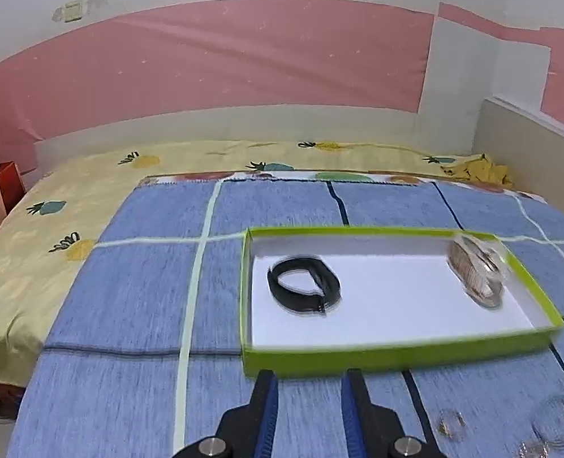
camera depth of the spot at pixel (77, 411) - 19.0 cm.
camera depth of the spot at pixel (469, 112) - 135.6 cm.
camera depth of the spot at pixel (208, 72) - 127.9 cm.
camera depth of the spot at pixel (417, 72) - 128.8 cm.
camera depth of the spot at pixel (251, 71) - 128.9 cm.
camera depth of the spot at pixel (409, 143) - 145.6 cm.
